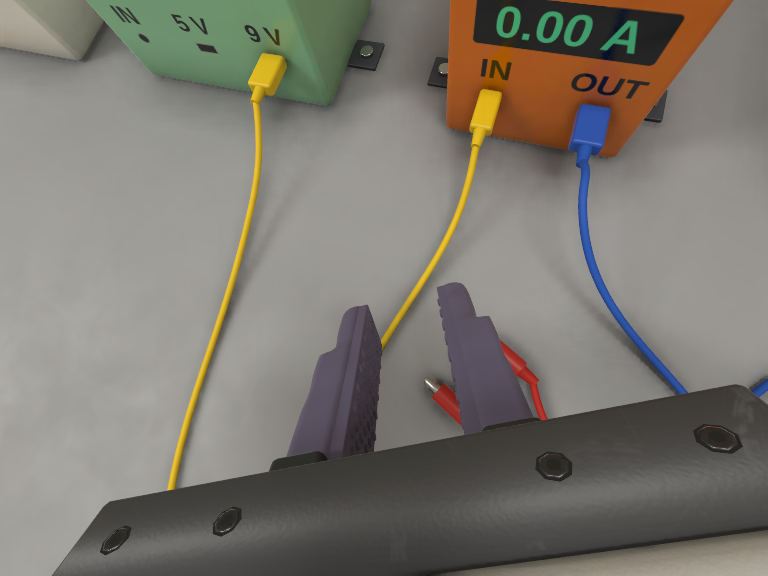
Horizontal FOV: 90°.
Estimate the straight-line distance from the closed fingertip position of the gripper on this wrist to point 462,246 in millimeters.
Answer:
105

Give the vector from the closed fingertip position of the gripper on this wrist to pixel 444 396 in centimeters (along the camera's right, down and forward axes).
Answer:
(2.3, 4.8, 5.8)

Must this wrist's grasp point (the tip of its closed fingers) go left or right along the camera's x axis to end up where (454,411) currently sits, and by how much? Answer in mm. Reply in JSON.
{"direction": "right", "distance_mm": 28}

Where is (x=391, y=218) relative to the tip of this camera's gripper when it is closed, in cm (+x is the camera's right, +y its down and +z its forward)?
(-0.5, -5.7, 10.1)

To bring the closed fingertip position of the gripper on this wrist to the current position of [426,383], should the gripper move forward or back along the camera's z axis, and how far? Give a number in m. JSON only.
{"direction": "forward", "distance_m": 0.064}

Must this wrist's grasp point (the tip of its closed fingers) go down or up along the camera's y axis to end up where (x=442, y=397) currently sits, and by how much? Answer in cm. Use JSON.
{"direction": "down", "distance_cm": 4.8}

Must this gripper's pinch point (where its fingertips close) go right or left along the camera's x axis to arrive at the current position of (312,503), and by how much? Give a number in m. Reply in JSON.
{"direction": "left", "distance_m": 0.021}

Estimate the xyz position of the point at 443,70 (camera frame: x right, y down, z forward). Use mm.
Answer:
(42, -153, 271)

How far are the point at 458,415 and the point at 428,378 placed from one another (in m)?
0.025

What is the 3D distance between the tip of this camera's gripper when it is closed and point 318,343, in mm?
102

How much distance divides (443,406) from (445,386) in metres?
0.011

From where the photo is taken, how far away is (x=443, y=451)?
6.1 cm

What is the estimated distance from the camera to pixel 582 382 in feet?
0.697

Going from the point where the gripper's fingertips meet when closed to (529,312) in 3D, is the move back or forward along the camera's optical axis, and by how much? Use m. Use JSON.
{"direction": "forward", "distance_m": 0.074}

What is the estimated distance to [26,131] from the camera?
317 millimetres

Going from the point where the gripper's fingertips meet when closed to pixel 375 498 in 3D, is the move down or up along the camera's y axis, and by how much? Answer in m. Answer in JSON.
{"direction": "down", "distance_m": 0.020}

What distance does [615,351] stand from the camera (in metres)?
0.214

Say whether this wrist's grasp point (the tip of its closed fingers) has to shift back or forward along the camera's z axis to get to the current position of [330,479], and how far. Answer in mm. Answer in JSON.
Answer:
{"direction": "back", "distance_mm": 89}

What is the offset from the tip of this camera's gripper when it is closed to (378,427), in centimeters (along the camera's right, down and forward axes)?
(-1.3, 6.8, 6.9)
